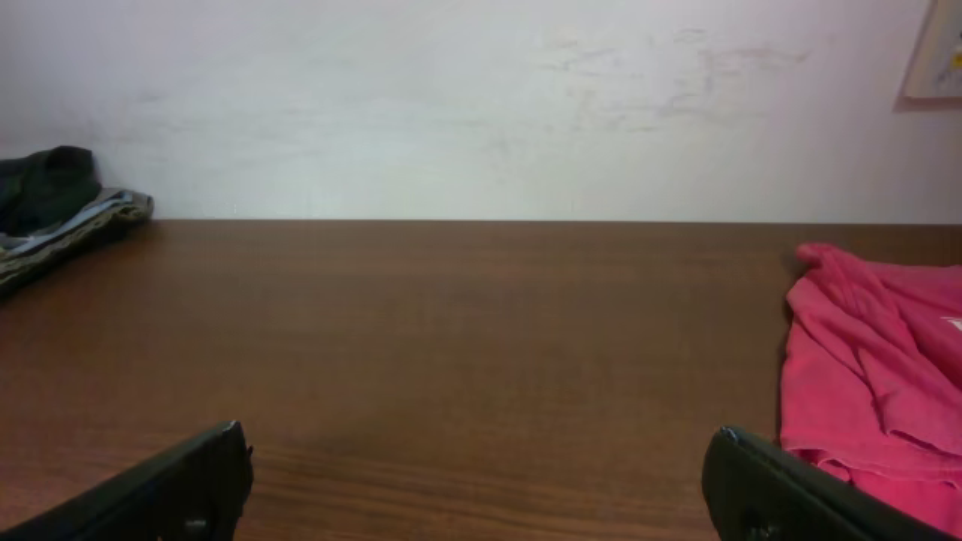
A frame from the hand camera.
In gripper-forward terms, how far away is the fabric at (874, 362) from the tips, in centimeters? 22 centimeters.
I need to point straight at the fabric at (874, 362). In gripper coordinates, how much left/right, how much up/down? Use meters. Right by 0.28 meters, then down by 0.13 meters.
